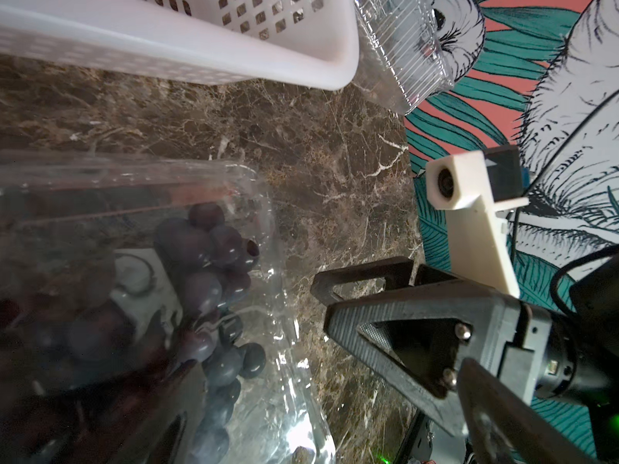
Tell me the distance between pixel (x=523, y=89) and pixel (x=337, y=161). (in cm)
36.7 centimetres
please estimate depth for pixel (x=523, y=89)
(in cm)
40.6 centimetres
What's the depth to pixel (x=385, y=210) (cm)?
39.8 centimetres
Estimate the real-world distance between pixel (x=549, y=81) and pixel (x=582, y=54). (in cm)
4.4 centimetres
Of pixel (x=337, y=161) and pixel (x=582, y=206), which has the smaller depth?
Pixel (x=337, y=161)
